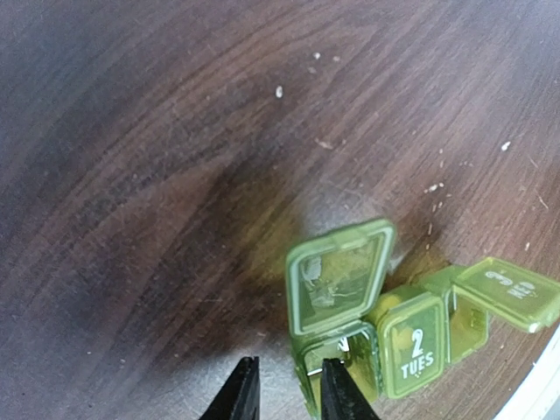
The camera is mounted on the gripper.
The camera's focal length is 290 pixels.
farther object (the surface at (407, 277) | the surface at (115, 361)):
the surface at (407, 277)
